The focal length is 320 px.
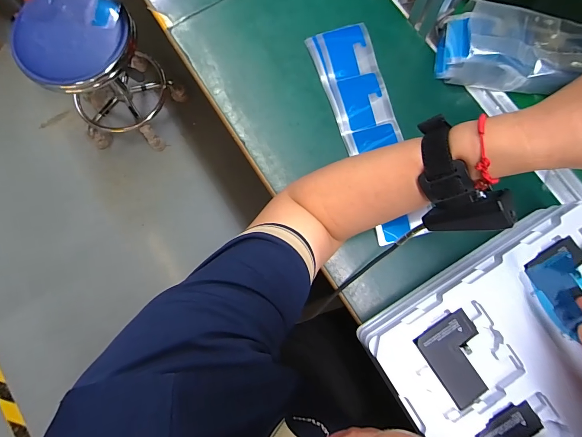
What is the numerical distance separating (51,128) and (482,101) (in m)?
1.429

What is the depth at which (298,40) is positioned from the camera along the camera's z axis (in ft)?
1.490

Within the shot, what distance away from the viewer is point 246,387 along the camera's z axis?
18.5 cm

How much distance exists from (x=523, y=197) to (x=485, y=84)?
0.158 metres

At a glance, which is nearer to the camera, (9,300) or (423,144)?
(423,144)

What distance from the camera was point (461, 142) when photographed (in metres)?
0.243

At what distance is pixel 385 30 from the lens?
0.461 metres

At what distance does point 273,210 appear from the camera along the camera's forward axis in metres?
0.325

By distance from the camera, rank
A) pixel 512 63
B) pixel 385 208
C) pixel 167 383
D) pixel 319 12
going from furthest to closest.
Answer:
pixel 319 12, pixel 512 63, pixel 385 208, pixel 167 383

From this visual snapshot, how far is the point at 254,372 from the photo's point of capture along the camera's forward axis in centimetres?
19.5

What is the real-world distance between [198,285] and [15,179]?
1386 mm

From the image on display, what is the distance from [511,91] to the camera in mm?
431

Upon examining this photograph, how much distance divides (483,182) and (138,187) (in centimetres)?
115.4

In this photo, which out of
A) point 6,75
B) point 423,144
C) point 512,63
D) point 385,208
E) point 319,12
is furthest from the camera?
point 6,75

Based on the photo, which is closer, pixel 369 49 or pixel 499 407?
pixel 499 407

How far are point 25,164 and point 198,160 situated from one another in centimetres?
67.0

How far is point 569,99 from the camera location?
0.691 feet

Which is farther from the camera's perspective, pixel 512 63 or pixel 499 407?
pixel 512 63

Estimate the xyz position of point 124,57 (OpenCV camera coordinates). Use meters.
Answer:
(-0.450, -0.435, 0.871)

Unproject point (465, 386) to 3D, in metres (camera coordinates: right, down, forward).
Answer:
(0.170, 0.163, 0.313)

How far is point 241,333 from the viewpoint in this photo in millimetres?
202

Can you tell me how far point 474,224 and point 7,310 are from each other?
136.4cm

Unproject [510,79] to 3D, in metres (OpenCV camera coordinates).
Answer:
(0.281, -0.178, 0.414)
